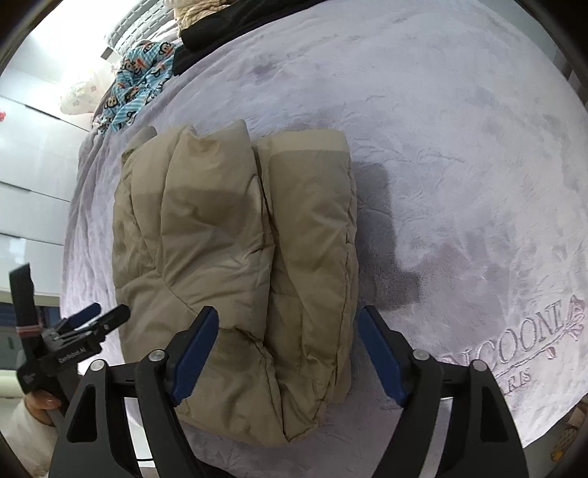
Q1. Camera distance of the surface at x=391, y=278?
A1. About 0.18 m.

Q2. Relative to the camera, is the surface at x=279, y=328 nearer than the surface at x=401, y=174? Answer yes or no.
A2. Yes.

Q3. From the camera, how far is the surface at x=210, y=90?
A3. About 0.36 m.

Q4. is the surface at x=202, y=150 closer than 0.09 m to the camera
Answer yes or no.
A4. No.

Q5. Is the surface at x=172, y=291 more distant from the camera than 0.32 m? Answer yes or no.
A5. No.

